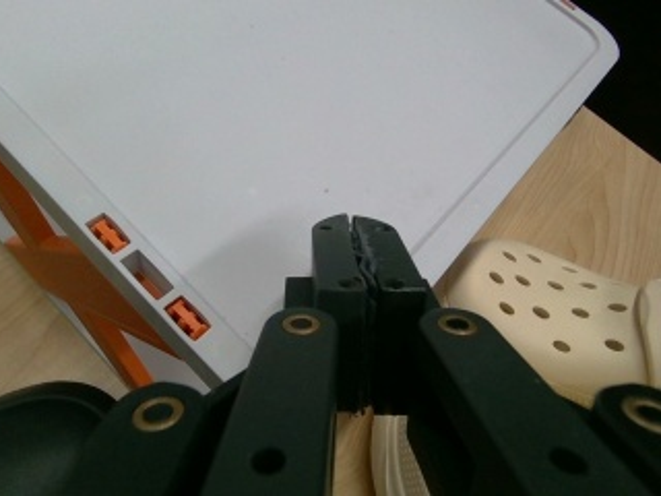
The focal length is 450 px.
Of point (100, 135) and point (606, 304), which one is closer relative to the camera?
point (100, 135)

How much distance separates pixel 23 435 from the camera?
0.624 ft

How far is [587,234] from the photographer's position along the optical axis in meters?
0.413

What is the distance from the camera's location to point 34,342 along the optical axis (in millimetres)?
234

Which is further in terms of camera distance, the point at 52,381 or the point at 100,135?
the point at 52,381

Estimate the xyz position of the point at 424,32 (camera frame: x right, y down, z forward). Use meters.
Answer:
(0.037, -0.085, 0.178)

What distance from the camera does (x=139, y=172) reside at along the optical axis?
0.367 ft

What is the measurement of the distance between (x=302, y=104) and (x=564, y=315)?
207 millimetres

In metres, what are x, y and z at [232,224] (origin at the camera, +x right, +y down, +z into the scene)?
(-0.025, -0.006, 0.114)

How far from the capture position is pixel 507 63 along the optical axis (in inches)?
7.29

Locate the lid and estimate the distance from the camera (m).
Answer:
[281,114], 0.136 m

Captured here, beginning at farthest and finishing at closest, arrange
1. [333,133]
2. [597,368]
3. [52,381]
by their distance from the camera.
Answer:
[597,368]
[52,381]
[333,133]

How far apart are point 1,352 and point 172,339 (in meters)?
0.198

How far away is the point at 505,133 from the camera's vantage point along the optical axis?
0.534 feet

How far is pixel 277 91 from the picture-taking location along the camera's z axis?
0.140 m

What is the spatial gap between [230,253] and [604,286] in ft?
0.850

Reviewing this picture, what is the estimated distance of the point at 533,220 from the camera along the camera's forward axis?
0.401 m

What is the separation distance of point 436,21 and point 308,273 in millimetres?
139
